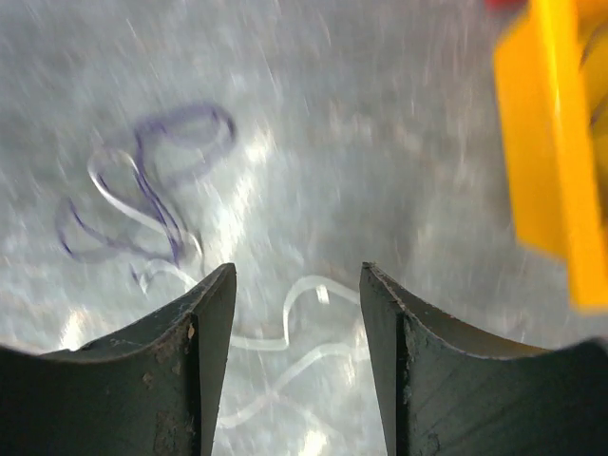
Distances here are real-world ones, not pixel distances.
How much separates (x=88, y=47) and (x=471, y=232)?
0.835 feet

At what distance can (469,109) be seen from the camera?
193 mm

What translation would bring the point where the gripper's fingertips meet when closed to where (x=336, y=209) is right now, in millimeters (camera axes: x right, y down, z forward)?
(22, -29, 65)

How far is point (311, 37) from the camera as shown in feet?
0.666

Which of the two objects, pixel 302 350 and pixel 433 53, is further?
pixel 302 350

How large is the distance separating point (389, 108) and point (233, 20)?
102 millimetres

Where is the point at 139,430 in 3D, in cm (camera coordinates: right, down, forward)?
(-2.8, 3.5, 6.4)

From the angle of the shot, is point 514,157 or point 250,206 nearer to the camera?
point 514,157

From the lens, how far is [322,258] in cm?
22.0

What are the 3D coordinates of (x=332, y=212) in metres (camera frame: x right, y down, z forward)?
(0.018, -0.009, 0.215)

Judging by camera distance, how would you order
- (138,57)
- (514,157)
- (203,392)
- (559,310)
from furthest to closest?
(138,57) → (559,310) → (514,157) → (203,392)

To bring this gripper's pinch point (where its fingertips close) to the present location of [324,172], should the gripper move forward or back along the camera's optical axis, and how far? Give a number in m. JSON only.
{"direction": "forward", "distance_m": 0.063}

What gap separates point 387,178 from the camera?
206mm

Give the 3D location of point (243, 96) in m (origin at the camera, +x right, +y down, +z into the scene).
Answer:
(-0.034, -0.077, 0.215)

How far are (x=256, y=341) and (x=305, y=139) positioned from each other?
0.129 metres

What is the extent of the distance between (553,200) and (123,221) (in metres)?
0.236

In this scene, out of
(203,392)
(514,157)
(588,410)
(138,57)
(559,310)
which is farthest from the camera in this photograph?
(138,57)

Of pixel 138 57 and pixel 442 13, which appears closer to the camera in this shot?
pixel 442 13

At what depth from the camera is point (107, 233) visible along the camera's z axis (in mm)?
245

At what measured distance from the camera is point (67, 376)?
0.043 meters

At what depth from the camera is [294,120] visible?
8.32 inches

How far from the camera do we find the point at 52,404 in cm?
4.4

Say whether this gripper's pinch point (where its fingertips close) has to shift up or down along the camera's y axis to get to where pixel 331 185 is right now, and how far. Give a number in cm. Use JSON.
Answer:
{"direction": "up", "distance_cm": 4.3}

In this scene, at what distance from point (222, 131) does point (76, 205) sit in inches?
4.55

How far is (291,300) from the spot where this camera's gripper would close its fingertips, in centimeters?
8.3

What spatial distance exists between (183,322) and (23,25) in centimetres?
25.9

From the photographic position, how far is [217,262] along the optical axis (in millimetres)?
233
